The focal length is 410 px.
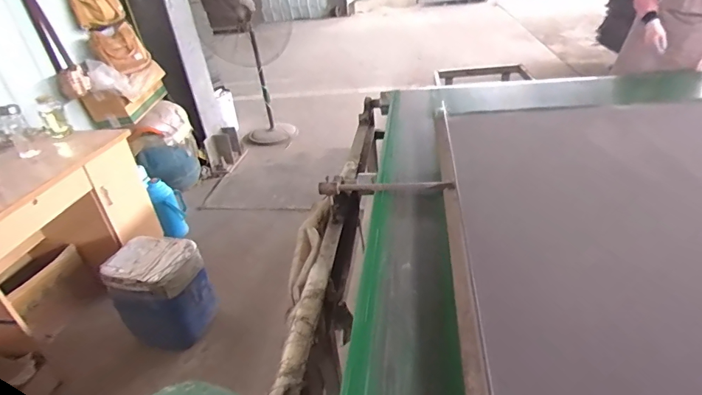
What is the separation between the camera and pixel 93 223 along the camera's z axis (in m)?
1.788

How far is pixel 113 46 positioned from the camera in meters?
2.144

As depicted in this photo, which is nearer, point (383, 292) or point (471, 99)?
point (383, 292)

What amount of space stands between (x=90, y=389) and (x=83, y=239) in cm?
65.0

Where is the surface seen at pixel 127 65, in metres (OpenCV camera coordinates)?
(-1.232, -0.727, 2.265)

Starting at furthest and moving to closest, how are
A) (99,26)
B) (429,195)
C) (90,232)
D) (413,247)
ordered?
(99,26), (90,232), (429,195), (413,247)

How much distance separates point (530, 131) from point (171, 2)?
2136 millimetres

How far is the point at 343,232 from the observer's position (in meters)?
1.285

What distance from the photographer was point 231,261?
6.639 ft

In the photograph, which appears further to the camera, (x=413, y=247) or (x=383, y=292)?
(x=413, y=247)

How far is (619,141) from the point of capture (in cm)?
153.2

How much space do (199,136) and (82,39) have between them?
846mm

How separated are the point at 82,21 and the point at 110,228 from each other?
1065 mm

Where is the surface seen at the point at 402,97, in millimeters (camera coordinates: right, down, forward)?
(237, -461, 1894)

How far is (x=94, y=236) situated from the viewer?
1841mm

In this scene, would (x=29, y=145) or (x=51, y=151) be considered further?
(x=29, y=145)

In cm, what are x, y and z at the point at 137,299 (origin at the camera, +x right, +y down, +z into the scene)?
(-77.8, 37.2, 149.5)

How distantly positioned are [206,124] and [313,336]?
2184 millimetres

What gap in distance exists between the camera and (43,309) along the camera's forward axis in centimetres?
168.0

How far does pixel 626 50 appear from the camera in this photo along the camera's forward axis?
79.07 inches

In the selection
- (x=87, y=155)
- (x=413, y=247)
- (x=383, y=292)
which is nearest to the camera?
(x=383, y=292)

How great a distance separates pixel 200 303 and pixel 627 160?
1.728 m

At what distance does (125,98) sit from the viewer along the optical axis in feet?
7.100
